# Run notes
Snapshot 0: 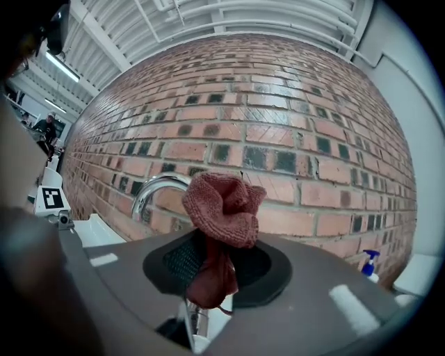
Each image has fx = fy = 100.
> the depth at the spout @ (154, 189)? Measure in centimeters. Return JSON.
{"answer_cm": 14.0}
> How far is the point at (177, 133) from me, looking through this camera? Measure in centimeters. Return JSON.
{"answer_cm": 26.5}
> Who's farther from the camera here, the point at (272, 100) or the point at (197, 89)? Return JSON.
{"answer": "point at (197, 89)"}
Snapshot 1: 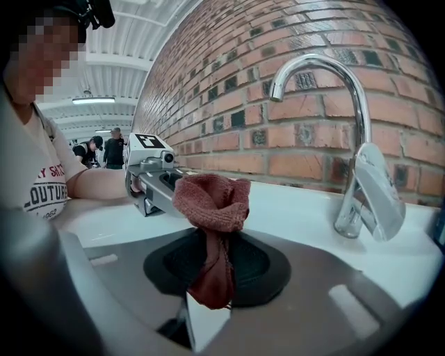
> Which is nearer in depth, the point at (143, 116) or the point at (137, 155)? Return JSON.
{"answer": "point at (137, 155)"}
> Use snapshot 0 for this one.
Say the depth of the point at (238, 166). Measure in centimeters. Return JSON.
{"answer_cm": 21.7}
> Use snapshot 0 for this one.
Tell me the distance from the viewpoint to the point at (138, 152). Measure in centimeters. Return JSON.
{"answer_cm": 27.7}
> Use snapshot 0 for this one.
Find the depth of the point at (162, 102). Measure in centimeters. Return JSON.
{"answer_cm": 31.7}
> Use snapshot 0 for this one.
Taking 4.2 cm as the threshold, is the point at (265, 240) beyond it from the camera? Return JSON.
{"answer": true}
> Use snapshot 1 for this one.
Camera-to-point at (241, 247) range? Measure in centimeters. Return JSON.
{"answer_cm": 7.7}
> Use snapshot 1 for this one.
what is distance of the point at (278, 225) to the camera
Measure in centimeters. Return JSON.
{"answer_cm": 14.7}
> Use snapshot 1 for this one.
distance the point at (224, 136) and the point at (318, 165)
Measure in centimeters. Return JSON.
{"answer_cm": 25.2}
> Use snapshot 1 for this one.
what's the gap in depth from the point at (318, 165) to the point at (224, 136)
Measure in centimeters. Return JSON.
{"answer_cm": 14.5}
